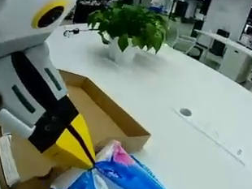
1. Find the depth of the surface at (67, 160).
~13.6 centimetres
2. Figure out whether the potted plant near (130, 23) or the surface at (114, 99) is nearer the camera.
The surface at (114, 99)
3. Camera-to-box near (113, 110) range?
~44.1 centimetres
4. what is distance of the surface at (247, 110) to the camera
~59.8 centimetres
5. distance camera the surface at (217, 24)
~467.0 centimetres
6. In this image, is the surface at (207, 180) over 10 centimetres away from the camera? Write 1 for yes and 0 for no.
1
